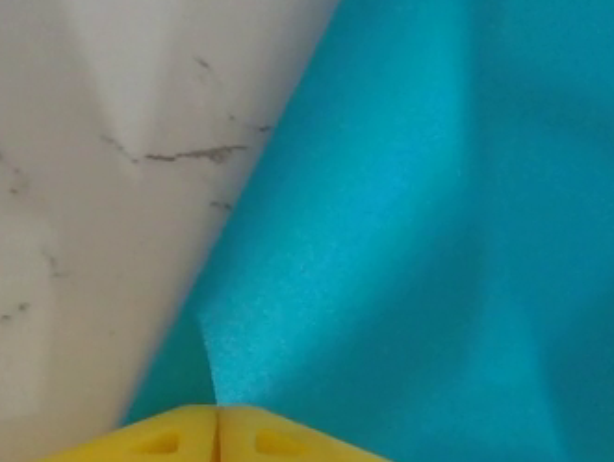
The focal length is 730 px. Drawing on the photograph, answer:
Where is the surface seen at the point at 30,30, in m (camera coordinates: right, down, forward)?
(-0.029, -0.021, 0.074)

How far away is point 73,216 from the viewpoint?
7.9 centimetres

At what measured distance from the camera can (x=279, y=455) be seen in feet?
0.256

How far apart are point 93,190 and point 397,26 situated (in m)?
0.045

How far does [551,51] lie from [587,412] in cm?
5.9

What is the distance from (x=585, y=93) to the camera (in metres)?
0.116

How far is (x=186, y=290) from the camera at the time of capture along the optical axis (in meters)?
0.088

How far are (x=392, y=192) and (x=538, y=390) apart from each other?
44 mm

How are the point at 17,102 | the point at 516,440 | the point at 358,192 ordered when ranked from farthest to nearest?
the point at 516,440, the point at 358,192, the point at 17,102

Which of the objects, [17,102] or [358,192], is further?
[358,192]

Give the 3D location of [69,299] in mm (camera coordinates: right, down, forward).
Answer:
(-27, 8, 81)

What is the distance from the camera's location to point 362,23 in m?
0.094

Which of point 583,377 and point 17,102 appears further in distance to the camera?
point 583,377

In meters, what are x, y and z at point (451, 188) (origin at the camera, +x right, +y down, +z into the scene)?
(0.020, -0.006, 0.105)

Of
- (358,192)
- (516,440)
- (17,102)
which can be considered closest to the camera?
(17,102)

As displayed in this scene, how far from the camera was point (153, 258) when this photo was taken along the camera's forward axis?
8.5 centimetres

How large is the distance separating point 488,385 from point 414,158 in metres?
0.038

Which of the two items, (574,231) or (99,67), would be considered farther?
(574,231)

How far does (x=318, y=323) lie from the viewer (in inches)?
3.81

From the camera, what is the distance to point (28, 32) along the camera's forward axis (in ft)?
0.243

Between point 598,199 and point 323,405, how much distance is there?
0.056 meters

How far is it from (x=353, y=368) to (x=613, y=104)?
0.194 ft

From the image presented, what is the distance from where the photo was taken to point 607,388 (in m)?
0.128
